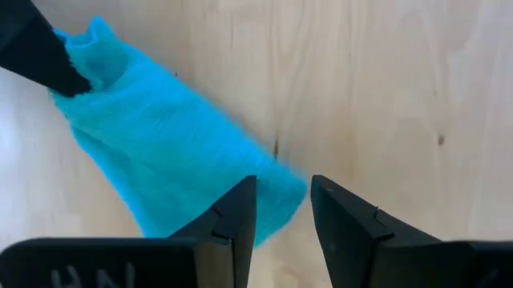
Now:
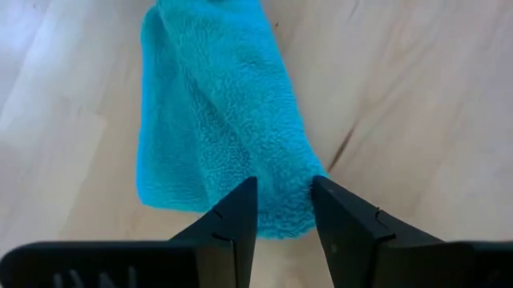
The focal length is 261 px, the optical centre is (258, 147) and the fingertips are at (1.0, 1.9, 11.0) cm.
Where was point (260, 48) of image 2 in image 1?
[175, 103]
